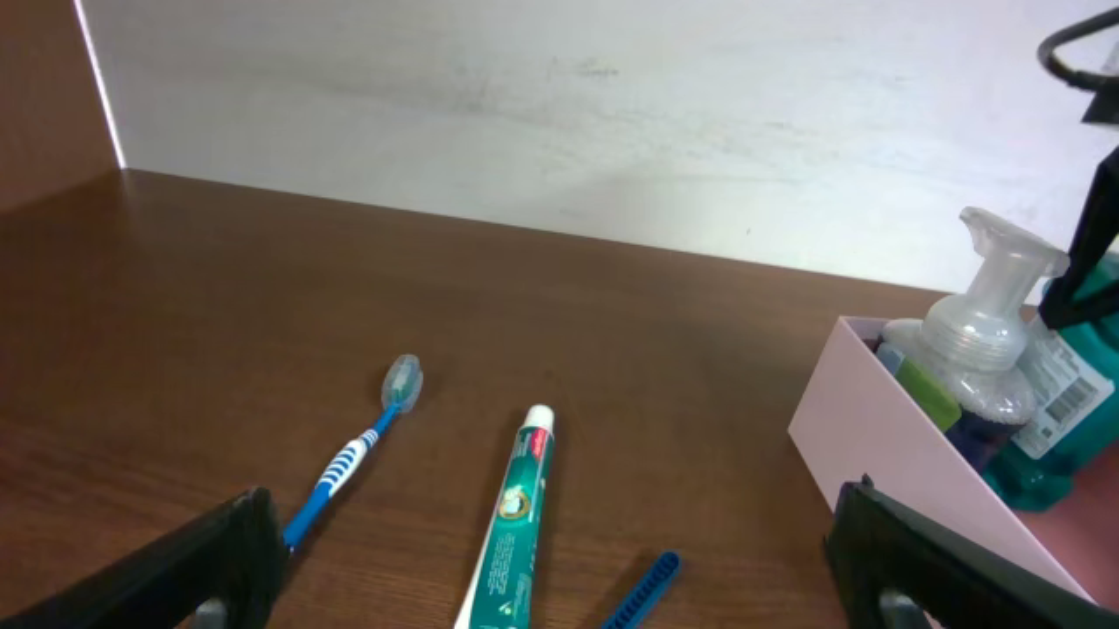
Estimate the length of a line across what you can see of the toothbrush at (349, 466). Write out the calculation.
True span ≈ 13.2 cm
Edges: (293, 553), (419, 360)
Apparent span = sqrt((419 - 293)^2 + (553 - 360)^2) = 230 px
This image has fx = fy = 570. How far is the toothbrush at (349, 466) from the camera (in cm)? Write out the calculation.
Distance = focal length * true span / apparent span = 570 * 13.2 / 230 = 32.7 cm
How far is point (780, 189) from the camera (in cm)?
57.9
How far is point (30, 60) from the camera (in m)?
0.526
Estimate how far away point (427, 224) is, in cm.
60.7
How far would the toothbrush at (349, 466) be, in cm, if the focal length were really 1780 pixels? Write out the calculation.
Distance = focal length * true span / apparent span = 1780 * 13.2 / 230 = 102.2 cm
